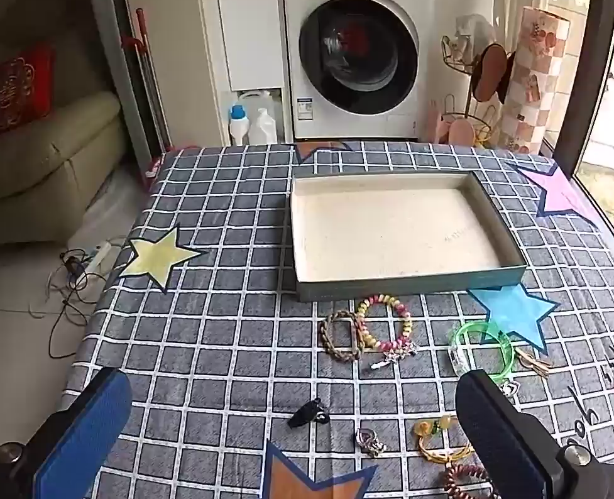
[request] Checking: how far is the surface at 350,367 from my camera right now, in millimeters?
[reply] 387 mm
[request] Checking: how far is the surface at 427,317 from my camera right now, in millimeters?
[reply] 427 mm
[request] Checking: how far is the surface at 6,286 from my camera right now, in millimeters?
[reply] 1202 mm
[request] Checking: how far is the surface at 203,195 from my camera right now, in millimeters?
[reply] 606 mm
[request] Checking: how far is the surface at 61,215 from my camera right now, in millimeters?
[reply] 1130 mm
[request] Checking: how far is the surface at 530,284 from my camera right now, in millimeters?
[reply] 452 mm
